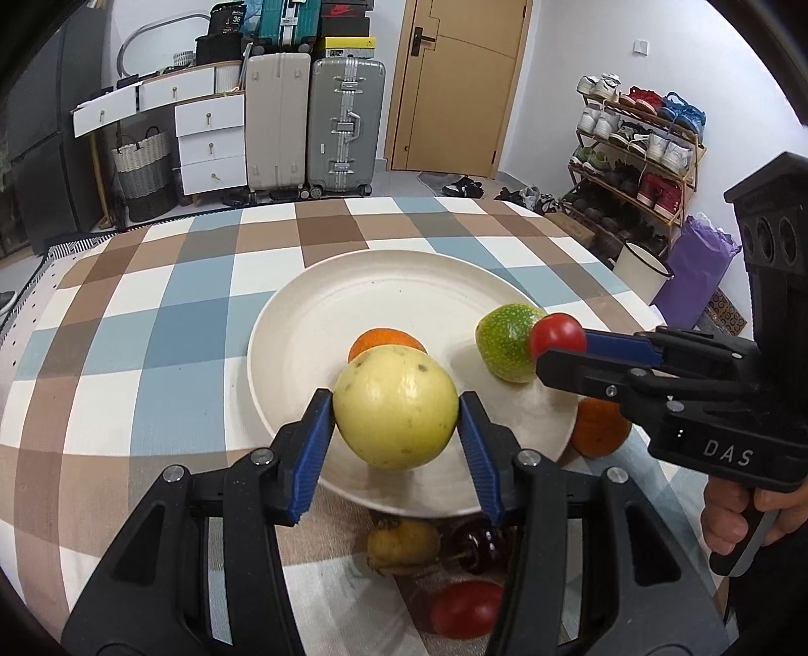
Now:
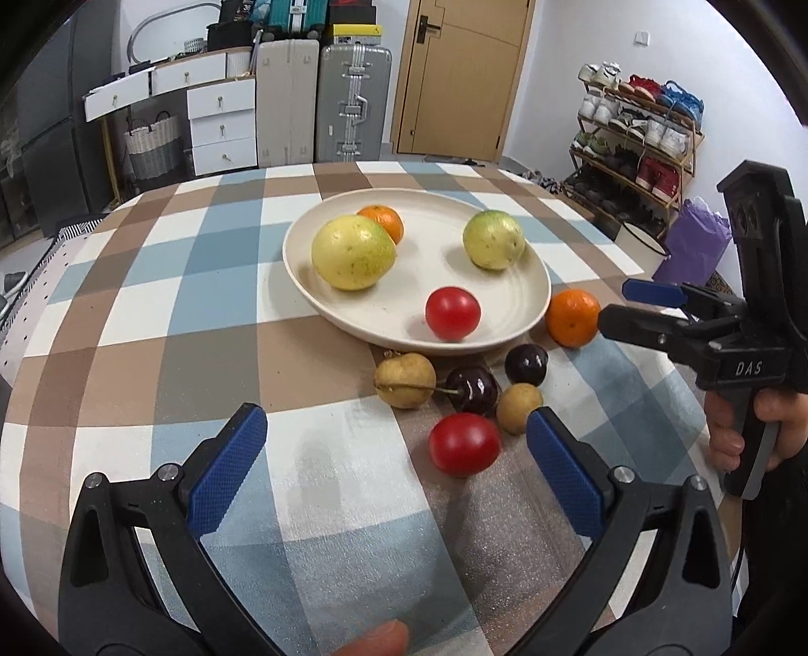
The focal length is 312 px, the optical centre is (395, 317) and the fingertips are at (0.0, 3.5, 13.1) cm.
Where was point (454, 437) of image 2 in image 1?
[460, 611]
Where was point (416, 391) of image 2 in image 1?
[416, 566]
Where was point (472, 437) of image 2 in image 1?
[480, 610]
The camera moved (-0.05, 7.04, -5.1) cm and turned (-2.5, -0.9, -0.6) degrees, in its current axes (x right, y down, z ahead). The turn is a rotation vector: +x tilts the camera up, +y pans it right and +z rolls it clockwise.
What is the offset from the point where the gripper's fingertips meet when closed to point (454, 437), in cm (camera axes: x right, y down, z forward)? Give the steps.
Same point in image 1: (460, 611)
Lens distortion: too large to triangulate
Depth ~ 14.4 cm
Right of the camera ~ 2.9 cm
Down from the camera ~ 5.9 cm
Offset = (right, down, depth) - fingertips = (2.9, 5.9, 14.4) - (0.0, 3.5, 13.1) = (2.9, 2.4, 1.3) cm
Would the fingertips close on that exact spot? no
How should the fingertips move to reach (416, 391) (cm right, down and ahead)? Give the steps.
Same point in image 1: (416, 566)
Lens distortion: too large to triangulate
Depth ~ 16.4 cm
Right of the camera = (x - centre x) * depth / focal length = (416 - 395) * 16.4 / 312 = 1.1 cm
Down from the camera = (y - centre y) * depth / focal length = (391 - 317) * 16.4 / 312 = 3.9 cm
Offset = (right, down, depth) - fingertips = (1.1, 3.9, 16.4) - (0.0, 3.5, 13.1) = (1.1, 0.4, 3.3) cm
Would the fingertips close on that exact spot? no
